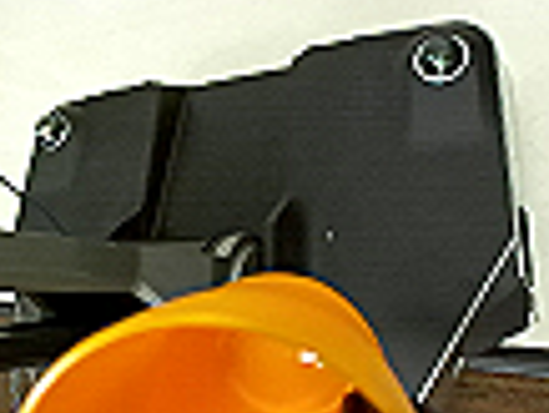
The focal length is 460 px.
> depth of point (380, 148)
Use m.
0.459 m
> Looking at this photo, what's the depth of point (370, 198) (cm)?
44.7 cm
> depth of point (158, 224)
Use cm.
58.4 cm
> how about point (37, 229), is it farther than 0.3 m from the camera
Yes
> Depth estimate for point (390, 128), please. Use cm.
46.1 cm
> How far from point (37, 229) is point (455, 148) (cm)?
54.4 cm
